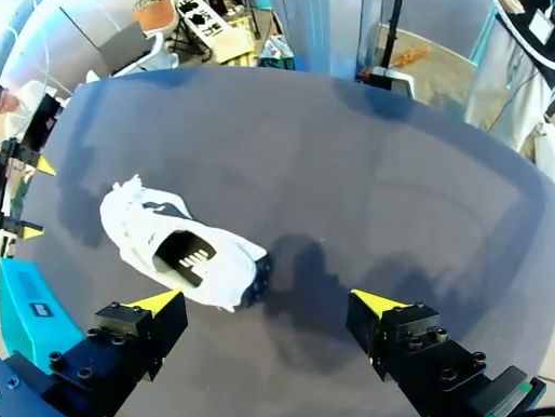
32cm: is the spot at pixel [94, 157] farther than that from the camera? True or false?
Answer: True
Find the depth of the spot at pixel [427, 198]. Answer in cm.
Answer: That's 27.5cm.
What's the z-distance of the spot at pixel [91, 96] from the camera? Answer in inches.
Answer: The camera is 19.6in from the spot at pixel [91, 96].
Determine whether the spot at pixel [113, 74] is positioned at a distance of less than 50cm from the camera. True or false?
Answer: False
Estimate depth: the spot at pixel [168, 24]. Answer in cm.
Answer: 111.8cm from the camera.
